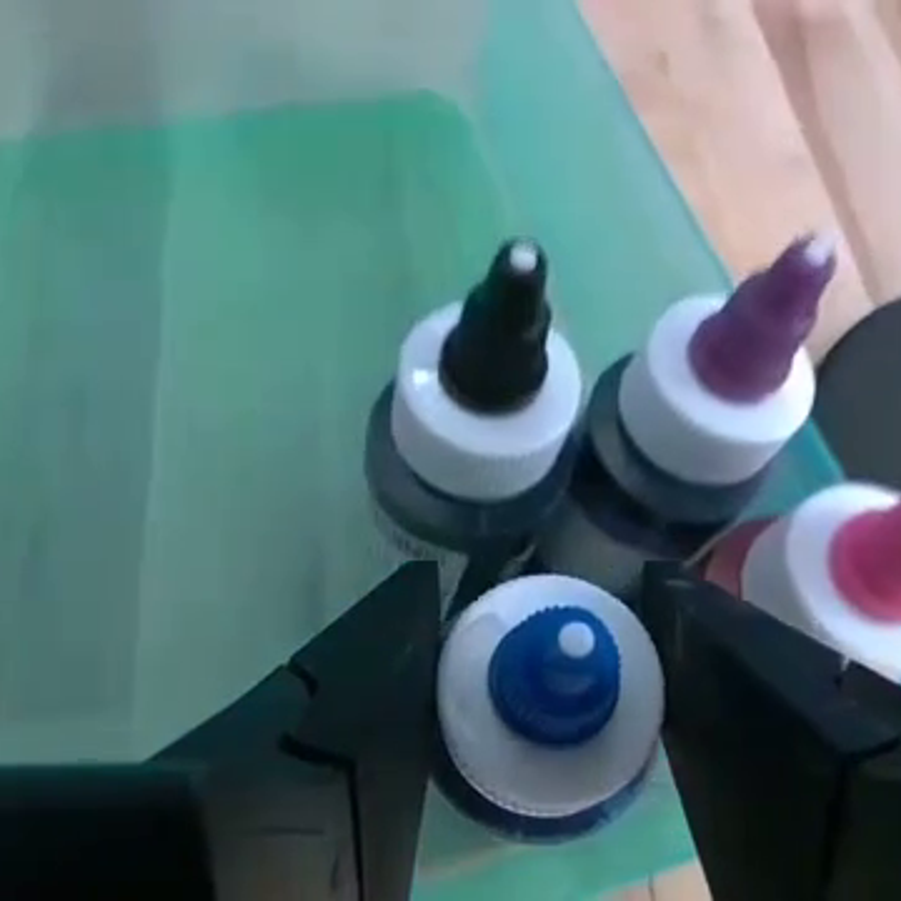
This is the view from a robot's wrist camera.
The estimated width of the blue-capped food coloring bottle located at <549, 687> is 0.024 m.
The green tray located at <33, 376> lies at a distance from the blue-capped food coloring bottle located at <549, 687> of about 0.186 m.
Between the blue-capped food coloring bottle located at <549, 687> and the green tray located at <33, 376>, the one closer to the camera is the blue-capped food coloring bottle.
